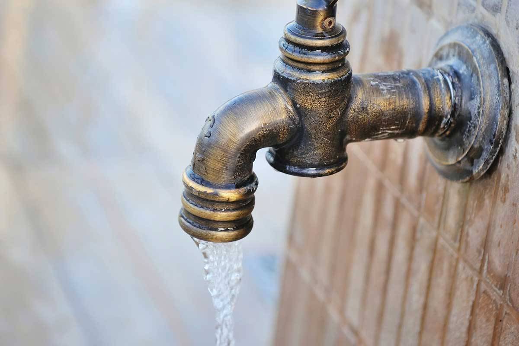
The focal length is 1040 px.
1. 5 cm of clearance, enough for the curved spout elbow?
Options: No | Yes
Yes
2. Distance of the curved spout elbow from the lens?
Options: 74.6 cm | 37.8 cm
37.8 cm
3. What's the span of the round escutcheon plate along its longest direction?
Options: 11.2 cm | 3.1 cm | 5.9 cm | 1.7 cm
5.9 cm
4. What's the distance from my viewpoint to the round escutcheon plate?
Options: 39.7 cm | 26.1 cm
39.7 cm
